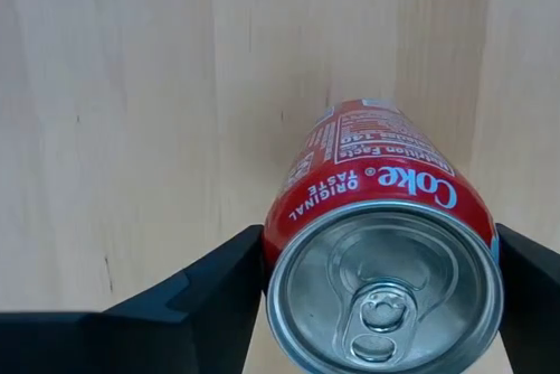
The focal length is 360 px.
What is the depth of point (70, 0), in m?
0.173
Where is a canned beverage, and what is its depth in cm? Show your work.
Location: (380, 239)
Edge pixels: (263, 236), (496, 236)
Apparent span = 496 - 263 = 233 px
Actual span: about 5.6 cm
Depth = focal length * actual span / apparent span = 360 * 5.6 / 233 = 8.7 cm
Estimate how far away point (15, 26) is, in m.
0.174
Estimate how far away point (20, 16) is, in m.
0.173
